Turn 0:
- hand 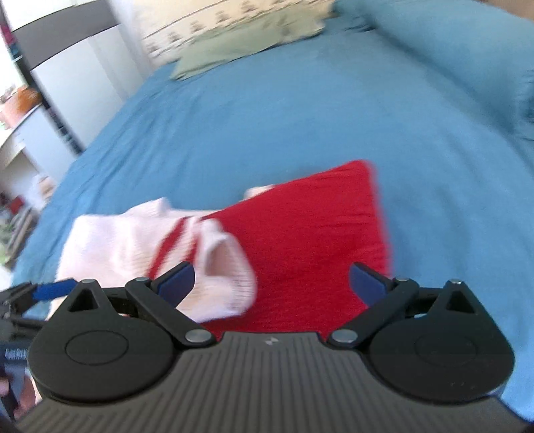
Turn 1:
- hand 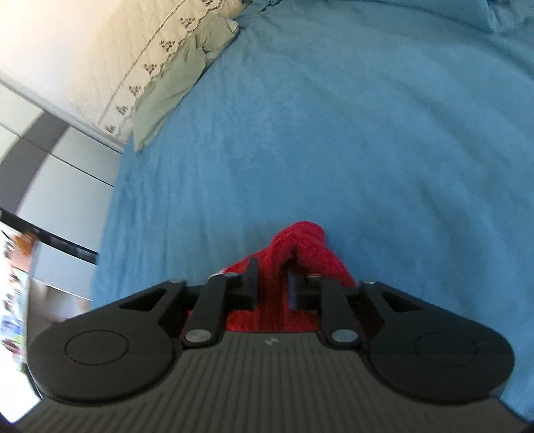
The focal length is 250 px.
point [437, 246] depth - 12.4 cm
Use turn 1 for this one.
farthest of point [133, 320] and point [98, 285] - Point [98, 285]
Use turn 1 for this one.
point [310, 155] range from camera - 22.5 cm
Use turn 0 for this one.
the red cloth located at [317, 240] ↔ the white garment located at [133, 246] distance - 22.8 cm
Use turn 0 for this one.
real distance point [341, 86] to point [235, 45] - 63.9 cm
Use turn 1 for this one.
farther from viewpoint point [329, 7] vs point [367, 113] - Point [329, 7]
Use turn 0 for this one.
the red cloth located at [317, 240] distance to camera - 21.1 cm
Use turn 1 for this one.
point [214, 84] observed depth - 55.2 cm
